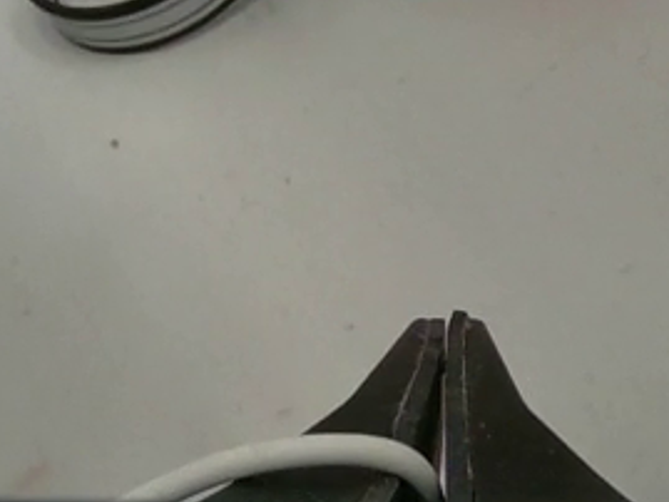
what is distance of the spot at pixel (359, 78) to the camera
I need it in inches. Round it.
20 inches
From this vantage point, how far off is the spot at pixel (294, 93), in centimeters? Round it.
52 centimeters
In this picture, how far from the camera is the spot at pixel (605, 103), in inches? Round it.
18 inches
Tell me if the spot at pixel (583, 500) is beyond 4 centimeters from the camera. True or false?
True
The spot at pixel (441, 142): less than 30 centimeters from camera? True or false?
False
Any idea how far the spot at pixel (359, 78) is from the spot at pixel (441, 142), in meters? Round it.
0.07 meters
